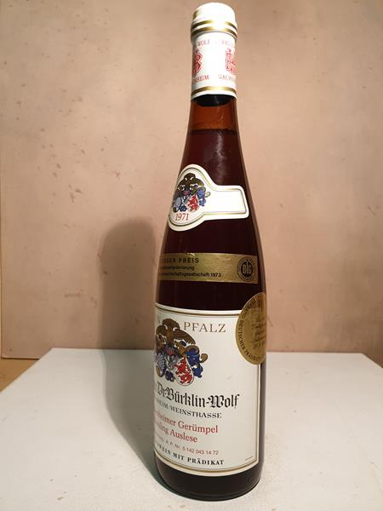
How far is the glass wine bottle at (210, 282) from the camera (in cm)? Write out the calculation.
Edges: (210, 3), (210, 501)
Real size ≈ 34.8 cm
Apparent size = 501 - 3 = 498 px
Focal length ≈ 380 px
Distance = focal length * real size / apparent size = 380 * 34.8 / 498 = 26.6 cm
